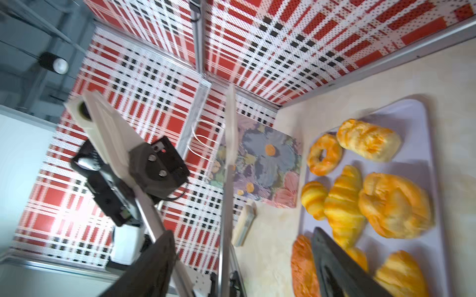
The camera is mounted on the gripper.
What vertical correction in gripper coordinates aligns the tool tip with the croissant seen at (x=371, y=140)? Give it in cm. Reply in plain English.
You'd move 3.9 cm down.
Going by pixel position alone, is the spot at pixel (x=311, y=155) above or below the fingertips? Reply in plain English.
The spot at pixel (x=311, y=155) appears above the fingertips in the photo.
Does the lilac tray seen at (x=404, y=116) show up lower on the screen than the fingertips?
No.
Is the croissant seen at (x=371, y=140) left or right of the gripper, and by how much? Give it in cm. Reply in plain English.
My estimate is 23.2 cm to the right.
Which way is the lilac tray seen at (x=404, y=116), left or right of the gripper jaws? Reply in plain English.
Right, I think.
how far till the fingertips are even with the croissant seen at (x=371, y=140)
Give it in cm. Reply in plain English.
About 20.2 cm, forward only.
